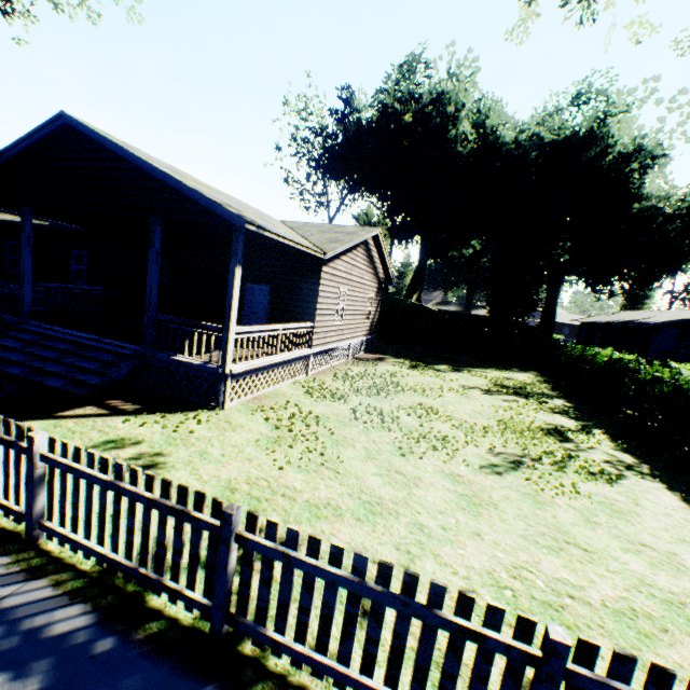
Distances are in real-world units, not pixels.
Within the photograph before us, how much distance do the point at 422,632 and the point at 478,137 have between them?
133 ft

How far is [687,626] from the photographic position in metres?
4.04

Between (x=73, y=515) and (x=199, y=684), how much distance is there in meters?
2.20

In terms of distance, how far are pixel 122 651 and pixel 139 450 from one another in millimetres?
3865

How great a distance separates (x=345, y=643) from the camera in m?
2.76

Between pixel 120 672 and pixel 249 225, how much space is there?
697cm

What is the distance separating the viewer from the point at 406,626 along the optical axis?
258cm

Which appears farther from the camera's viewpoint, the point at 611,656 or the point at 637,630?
the point at 637,630

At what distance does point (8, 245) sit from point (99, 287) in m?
8.13

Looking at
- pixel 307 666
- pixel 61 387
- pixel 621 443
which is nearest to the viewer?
pixel 307 666

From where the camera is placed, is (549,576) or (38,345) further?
(38,345)

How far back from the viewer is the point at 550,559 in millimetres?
4879

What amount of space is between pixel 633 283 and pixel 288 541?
4568 cm

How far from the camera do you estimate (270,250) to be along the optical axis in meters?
12.8

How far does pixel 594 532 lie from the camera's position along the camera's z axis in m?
5.70

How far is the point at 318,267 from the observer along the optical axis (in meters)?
12.7

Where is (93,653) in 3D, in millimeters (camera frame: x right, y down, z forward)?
(-2035, 2497, 2789)

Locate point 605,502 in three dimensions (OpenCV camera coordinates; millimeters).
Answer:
(5082, 3083, 6734)

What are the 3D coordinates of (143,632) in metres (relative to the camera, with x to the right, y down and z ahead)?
(-1.75, 2.50, 3.01)

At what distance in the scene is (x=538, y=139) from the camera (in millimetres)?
32938

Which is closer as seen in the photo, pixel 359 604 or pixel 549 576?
pixel 359 604

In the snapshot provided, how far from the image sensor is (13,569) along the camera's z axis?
342 cm

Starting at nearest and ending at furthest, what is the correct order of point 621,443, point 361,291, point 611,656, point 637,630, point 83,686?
1. point 611,656
2. point 83,686
3. point 637,630
4. point 621,443
5. point 361,291
